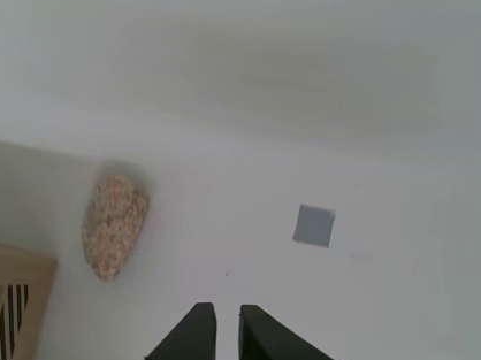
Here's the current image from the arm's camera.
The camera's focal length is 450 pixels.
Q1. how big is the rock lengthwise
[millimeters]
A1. 68

